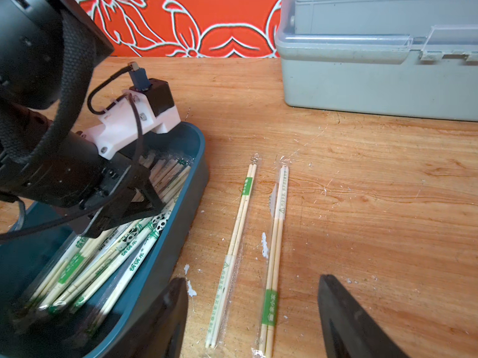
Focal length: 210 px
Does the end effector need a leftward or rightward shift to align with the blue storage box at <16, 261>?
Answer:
left
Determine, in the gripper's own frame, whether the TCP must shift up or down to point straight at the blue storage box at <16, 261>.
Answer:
down
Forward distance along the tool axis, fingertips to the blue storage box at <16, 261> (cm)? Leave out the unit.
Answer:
8.7
